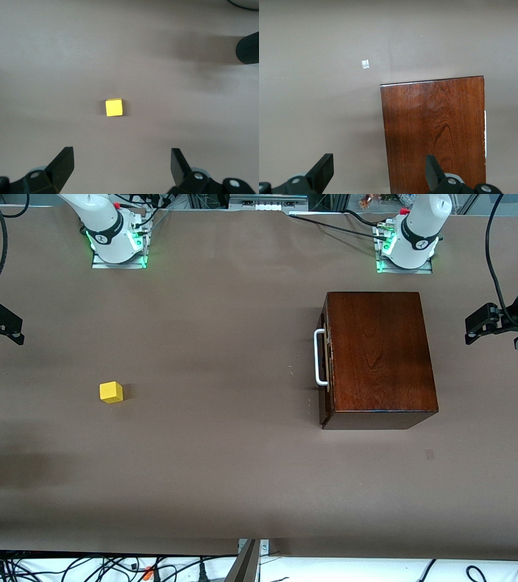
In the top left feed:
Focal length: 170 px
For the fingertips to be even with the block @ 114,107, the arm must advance 361 millimeters.
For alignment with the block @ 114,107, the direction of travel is left.
